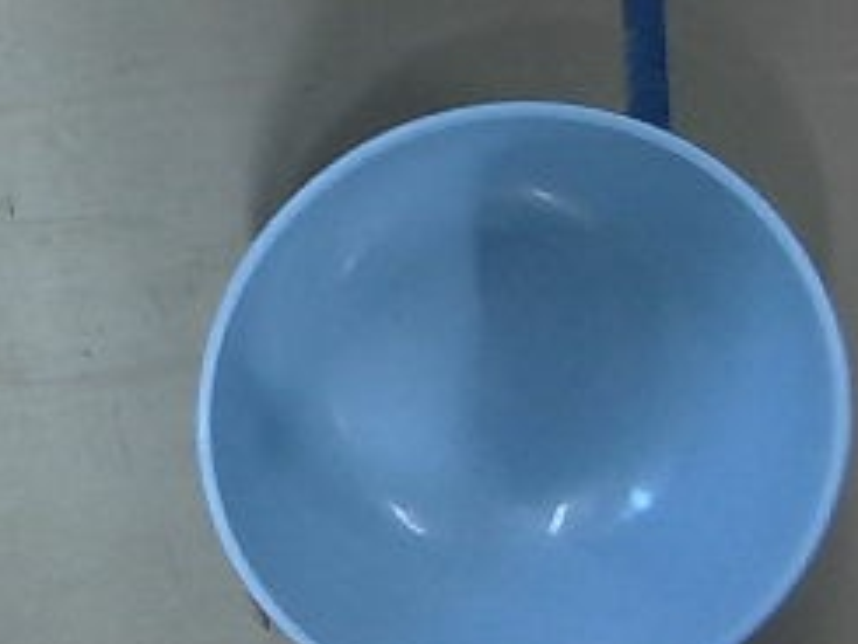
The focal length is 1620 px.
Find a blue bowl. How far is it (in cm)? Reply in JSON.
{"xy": [530, 414], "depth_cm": 38.7}
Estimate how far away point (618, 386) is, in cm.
38.2
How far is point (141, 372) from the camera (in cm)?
39.6
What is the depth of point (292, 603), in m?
0.34
